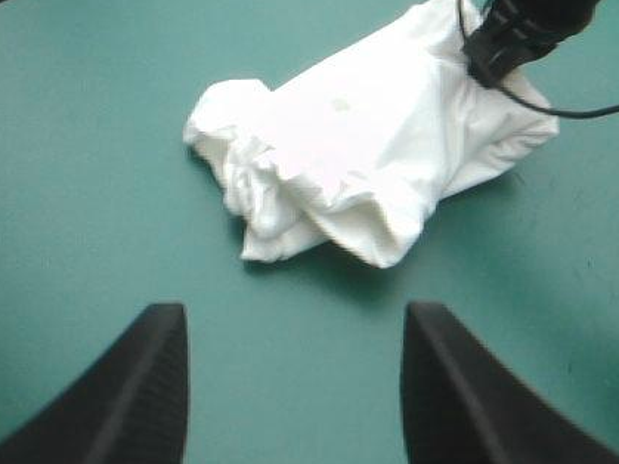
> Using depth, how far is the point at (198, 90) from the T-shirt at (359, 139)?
16.8 centimeters
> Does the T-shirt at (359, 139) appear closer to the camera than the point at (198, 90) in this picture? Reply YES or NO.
YES
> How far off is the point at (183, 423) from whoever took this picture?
11.7 centimeters
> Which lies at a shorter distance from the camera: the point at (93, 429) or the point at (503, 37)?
the point at (93, 429)
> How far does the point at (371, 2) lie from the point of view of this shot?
64.8 centimeters
